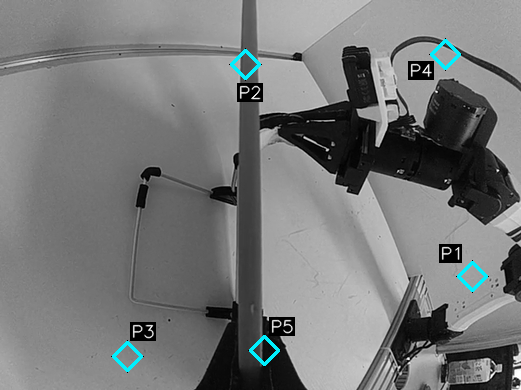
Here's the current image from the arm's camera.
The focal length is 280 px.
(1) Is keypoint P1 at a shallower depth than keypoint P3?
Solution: no
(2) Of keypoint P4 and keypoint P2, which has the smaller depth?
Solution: keypoint P2
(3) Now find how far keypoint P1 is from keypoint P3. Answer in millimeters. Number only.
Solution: 831
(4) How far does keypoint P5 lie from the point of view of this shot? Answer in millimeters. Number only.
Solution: 71
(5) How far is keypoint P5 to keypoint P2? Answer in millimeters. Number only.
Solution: 93
